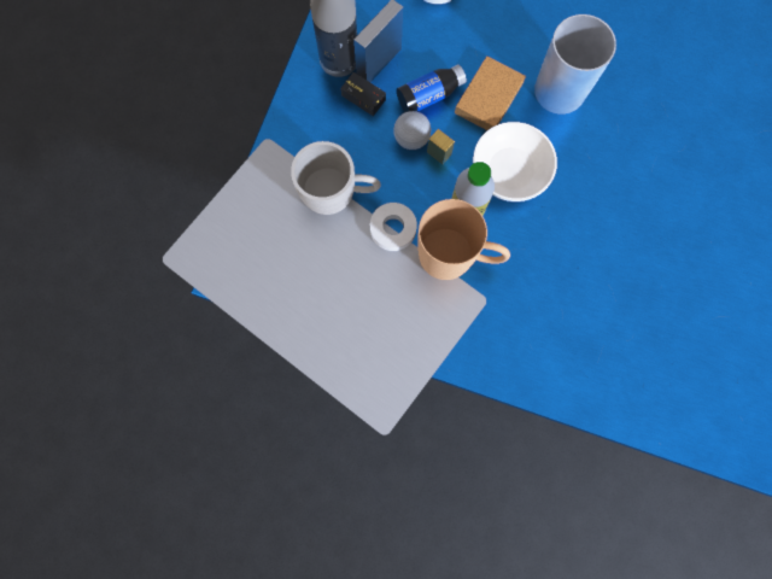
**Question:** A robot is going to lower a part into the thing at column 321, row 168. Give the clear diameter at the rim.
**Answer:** About 8.0 centimeters.

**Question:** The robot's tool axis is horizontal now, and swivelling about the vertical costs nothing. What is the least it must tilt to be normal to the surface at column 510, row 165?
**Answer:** About 90°.

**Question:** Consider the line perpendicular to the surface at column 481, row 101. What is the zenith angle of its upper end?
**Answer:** About 0°.

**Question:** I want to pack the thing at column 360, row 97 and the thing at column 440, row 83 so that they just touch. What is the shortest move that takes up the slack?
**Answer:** About 1.6 centimeters.

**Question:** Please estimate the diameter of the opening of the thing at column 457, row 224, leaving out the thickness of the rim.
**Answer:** About 8.9 centimeters.

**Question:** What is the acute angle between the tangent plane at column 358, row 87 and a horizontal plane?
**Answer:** About 0°.

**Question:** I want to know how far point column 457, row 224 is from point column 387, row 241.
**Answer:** About 10.6 centimeters.

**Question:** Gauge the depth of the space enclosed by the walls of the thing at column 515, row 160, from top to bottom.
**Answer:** About 2.9 centimeters.

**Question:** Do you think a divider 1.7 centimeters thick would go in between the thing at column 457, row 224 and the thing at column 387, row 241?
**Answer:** No.

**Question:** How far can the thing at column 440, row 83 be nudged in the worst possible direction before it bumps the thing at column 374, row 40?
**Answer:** About 4.7 centimeters.

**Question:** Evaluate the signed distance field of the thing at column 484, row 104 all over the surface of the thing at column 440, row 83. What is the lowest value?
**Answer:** About 0.7 centimeters.

